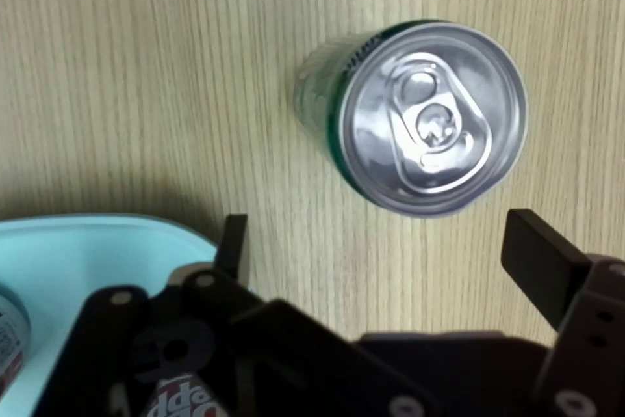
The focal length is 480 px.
sensor-to-blue plate @ (45, 259) distance = 0.238 m
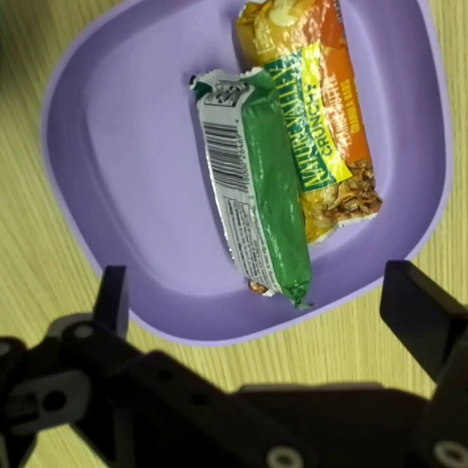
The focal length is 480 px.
sensor-to-purple tray distance = 0.249 m
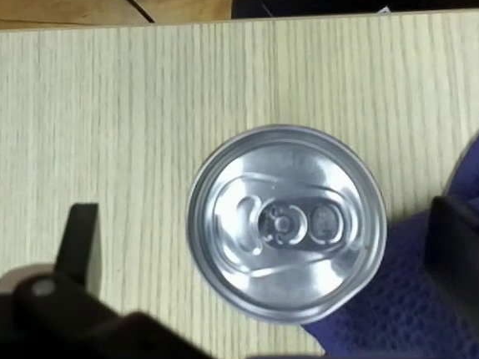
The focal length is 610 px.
sensor-to-silver can distance = 0.184 m
